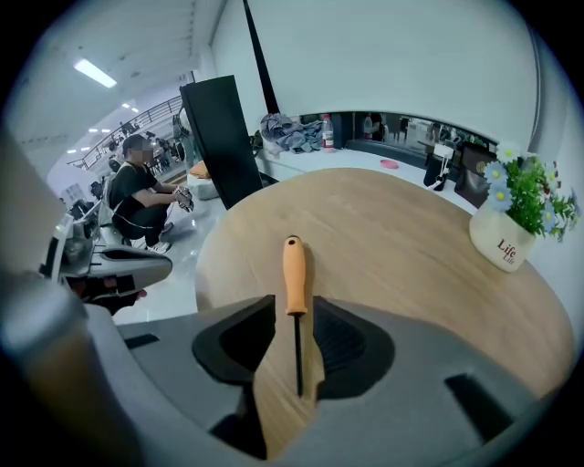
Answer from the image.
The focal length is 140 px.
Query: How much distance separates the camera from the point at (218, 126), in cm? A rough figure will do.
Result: 80 centimetres from the camera.
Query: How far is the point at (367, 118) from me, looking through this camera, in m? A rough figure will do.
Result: 0.77 metres from the camera.
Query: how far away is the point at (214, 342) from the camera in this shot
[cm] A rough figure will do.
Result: Around 4 centimetres.
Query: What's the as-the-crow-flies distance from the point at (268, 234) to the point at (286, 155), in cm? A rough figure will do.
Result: Looks like 89 centimetres.
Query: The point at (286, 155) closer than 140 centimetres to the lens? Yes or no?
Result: yes
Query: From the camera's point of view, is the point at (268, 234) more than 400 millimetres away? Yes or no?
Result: no
